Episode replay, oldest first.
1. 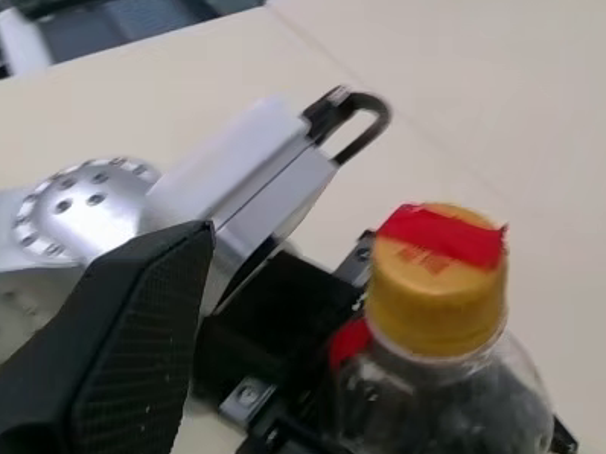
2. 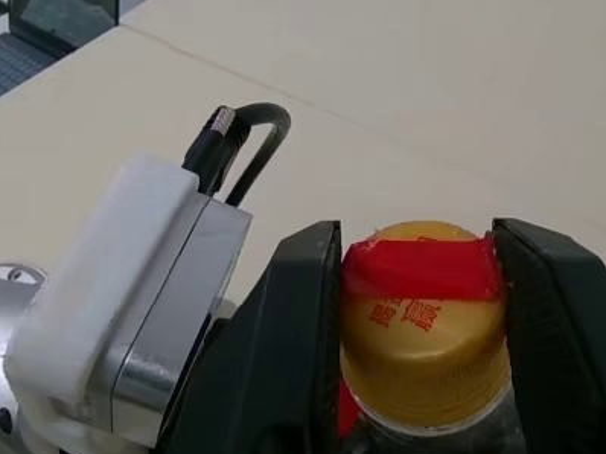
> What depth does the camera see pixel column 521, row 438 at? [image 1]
approx. 139 millimetres
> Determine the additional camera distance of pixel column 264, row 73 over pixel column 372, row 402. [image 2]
approx. 407 millimetres
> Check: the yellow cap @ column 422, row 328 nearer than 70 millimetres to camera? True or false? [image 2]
false
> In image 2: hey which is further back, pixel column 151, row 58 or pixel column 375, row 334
pixel column 151, row 58
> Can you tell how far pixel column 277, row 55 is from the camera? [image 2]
approx. 518 millimetres
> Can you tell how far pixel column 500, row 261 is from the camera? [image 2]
approx. 94 millimetres
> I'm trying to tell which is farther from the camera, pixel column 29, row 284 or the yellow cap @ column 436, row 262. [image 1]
pixel column 29, row 284
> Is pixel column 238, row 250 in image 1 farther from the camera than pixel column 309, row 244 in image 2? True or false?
true
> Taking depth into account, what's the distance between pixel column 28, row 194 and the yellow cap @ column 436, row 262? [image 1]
approx. 165 millimetres
